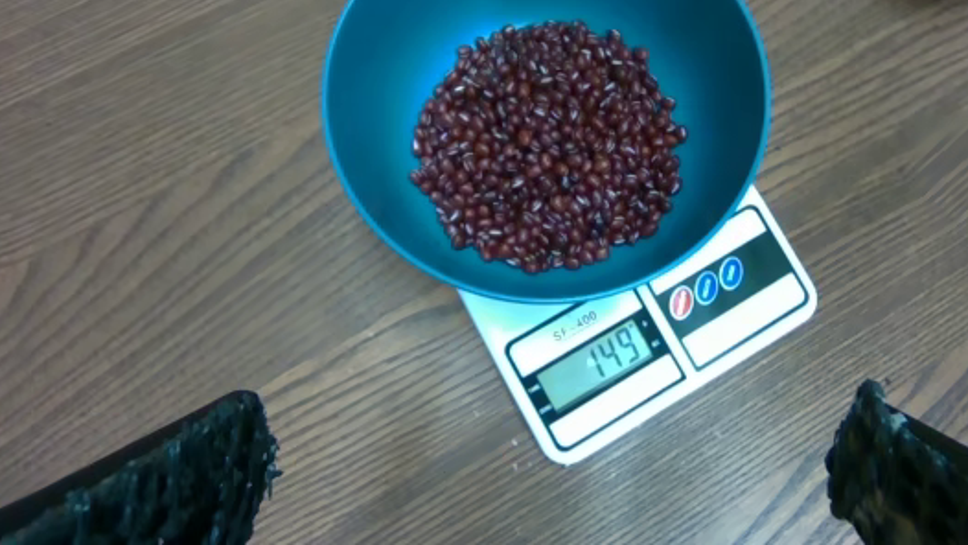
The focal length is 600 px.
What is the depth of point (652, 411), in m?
0.28
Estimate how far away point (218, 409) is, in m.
0.08
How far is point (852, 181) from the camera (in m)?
0.33
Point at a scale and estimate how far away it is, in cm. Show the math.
Location: (600, 359)
Opposite edges: (506, 383), (782, 237)
Size in the image = √((782 - 506)² + (383 - 237)²) = 312 px
True size ≈ 15.2 cm
Depth = focal length × true size / size in the image = 600 × 15.2 / 312 = 29.2 cm
